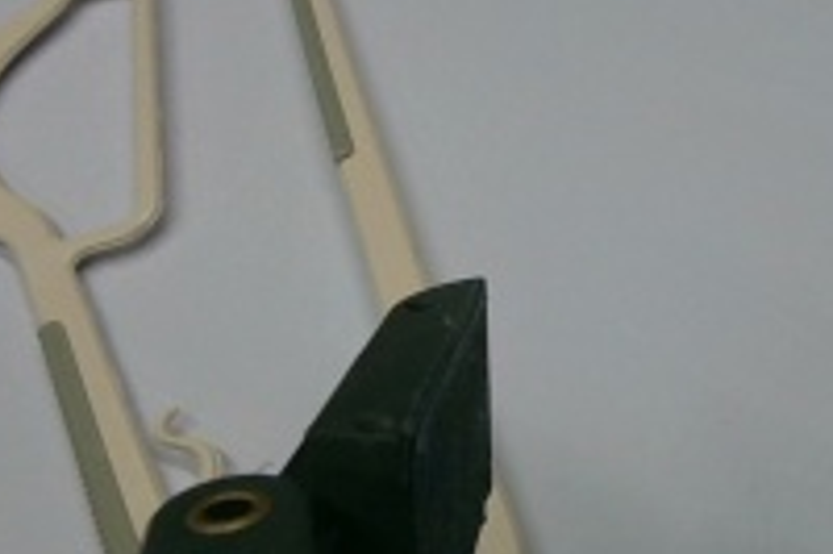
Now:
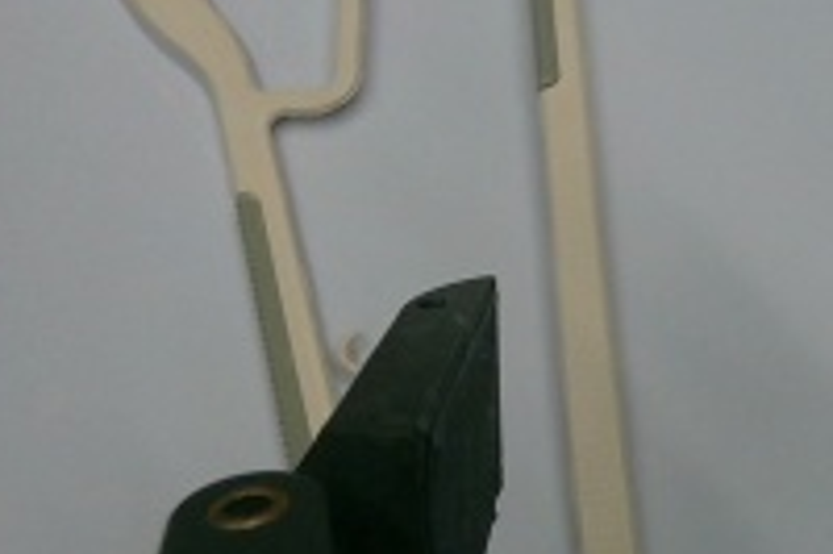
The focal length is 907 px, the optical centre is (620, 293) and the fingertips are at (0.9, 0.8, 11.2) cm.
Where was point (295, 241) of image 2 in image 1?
[105, 352]
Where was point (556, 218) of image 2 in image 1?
[373, 267]
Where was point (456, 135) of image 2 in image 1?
[263, 229]
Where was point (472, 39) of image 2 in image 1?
[271, 155]
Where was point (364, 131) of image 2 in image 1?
[171, 252]
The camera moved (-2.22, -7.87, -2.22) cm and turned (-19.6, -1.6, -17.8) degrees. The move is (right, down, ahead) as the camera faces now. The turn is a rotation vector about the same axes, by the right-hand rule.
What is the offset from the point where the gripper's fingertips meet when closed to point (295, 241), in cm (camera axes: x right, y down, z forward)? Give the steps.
In image 1: (105, 352)
Lens distortion: small
Without the rotation = (105, 352) rotated by (19.6, 1.6, 17.8) degrees = (161, -128)
Disparity in y = -128 − 241 = -369 px
Pixels from centre = -128 − 293 = -421 px
Depth = (focal length × move down − pixels from centre × move ahead) / disparity = (907 × (-7.87) − (-421) × (-2.22)) / (-369) = (-7138.09 − 934.62) / (-369) = -8072.71 / (-369) = 21.9 cm
Right of the camera = (x − centre x) × depth / focal length = (295 − 620) × 21.9 / 907 = -7.8 cm
Down from the camera = (y − centre y) × depth / focal length = (241 − 293) × 21.9 / 907 = -1.3 cm
Offset = (right, down, depth) − fingertips = (-7.8, -1.3, 21.9) − (0.9, 0.8, 11.2) = (-8.7, -2.1, 10.7) cm
If I closed now, would that point be between the fingertips? no
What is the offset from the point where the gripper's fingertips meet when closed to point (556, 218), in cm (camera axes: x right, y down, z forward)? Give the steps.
In image 1: (373, 267)
Lens distortion: small
Without the rotation = (373, 267) rotated by (19.6, 1.6, 17.8) degrees = (452, -133)
Disparity in y = -133 − 218 = -351 px
Pixels from centre = -133 − 293 = -426 px
Depth = (focal length × move down − pixels from centre × move ahead) / disparity = (907 × (-7.87) − (-426) × (-2.22)) / (-351) = (-7138.09 − 945.72) / (-351) = -8083.81 / (-351) = 23.0 cm
Right of the camera = (x − centre x) × depth / focal length = (556 − 620) × 23.0 / 907 = -1.6 cm
Down from the camera = (y − centre y) × depth / focal length = (218 − 293) × 23.0 / 907 = -1.9 cm
Offset = (right, down, depth) − fingertips = (-1.6, -1.9, 23.0) − (0.9, 0.8, 11.2) = (-2.5, -2.7, 11.8) cm
If I closed now, would that point be between the fingertips? no
